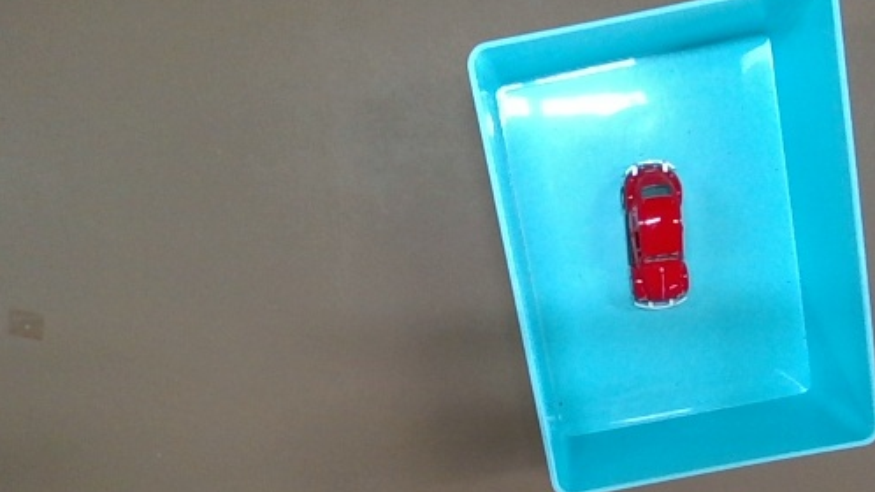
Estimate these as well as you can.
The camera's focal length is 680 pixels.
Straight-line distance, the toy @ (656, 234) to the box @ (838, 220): 12.9 cm.
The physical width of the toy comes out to 4.3 cm.
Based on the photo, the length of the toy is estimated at 11.4 cm.
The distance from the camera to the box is 47.5 cm.
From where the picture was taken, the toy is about 51.9 cm away.
